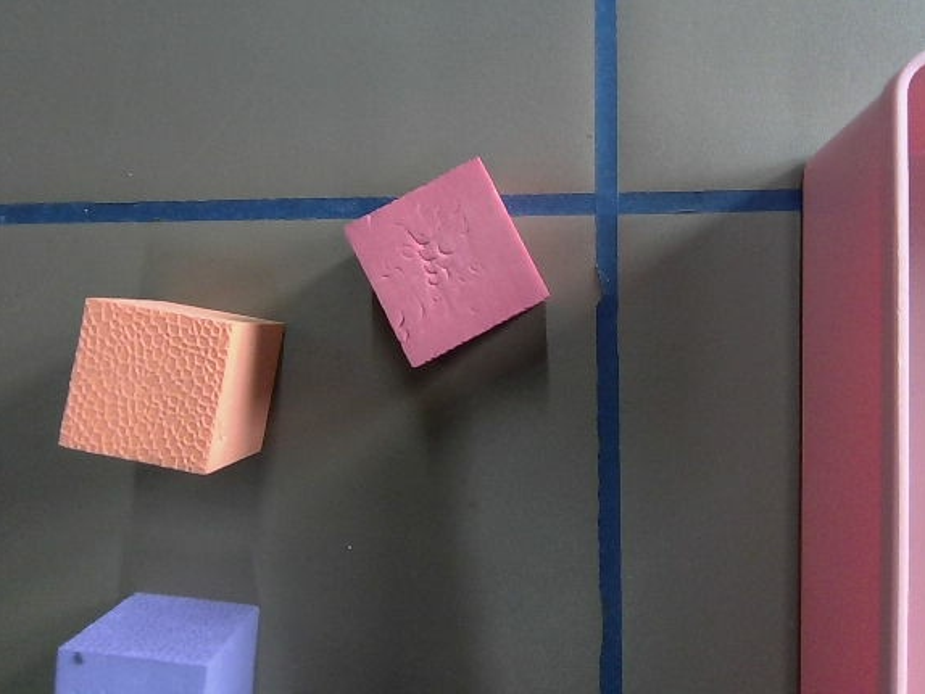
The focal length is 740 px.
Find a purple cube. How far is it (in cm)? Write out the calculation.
Location: (161, 648)
Opposite edges: (65, 643), (257, 643)
Apparent span = 257 - 65 = 192 px
Physical span ≈ 7.9 cm
Depth = focal length * physical span / apparent span = 740 * 7.9 / 192 = 30.4 cm
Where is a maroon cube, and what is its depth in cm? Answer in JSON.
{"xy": [447, 260], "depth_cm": 28.7}
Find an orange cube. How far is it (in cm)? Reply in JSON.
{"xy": [168, 380], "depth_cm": 28.9}
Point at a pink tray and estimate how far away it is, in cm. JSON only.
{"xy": [869, 406], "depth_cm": 25.8}
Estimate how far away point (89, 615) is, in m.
0.351
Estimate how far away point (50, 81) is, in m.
0.357
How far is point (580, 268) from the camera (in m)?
0.342
